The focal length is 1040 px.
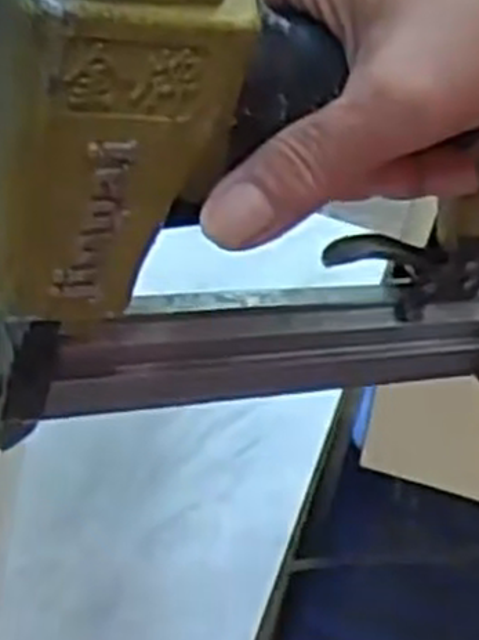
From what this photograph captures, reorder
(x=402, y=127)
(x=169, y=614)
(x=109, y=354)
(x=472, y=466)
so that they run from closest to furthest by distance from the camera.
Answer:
(x=402, y=127) → (x=109, y=354) → (x=169, y=614) → (x=472, y=466)

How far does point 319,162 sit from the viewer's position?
258 millimetres

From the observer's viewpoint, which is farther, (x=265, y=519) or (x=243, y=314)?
(x=265, y=519)

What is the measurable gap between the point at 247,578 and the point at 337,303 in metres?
0.109

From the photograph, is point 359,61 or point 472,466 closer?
point 359,61

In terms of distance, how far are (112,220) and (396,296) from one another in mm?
140

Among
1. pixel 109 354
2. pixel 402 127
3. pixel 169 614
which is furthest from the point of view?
pixel 169 614

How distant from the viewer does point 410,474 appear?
0.809 m

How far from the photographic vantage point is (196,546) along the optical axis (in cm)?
38.7

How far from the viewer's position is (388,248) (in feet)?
1.119

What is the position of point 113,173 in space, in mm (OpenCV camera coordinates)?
(-29, -33, 234)

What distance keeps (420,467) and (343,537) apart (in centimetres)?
11.7

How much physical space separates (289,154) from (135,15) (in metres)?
0.060

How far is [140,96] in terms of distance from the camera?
8.86 inches

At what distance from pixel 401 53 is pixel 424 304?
127 mm

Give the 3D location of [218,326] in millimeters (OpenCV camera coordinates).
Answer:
(-7, 2, 322)

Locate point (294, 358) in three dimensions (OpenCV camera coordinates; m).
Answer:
(0.018, 0.013, 0.342)

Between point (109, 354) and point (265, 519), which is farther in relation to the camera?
point (265, 519)

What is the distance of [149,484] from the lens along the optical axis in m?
0.406

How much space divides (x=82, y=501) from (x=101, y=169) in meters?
0.195

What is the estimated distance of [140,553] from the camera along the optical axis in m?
0.382

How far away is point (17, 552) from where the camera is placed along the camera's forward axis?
1.228ft

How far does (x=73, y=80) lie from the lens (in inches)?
8.48
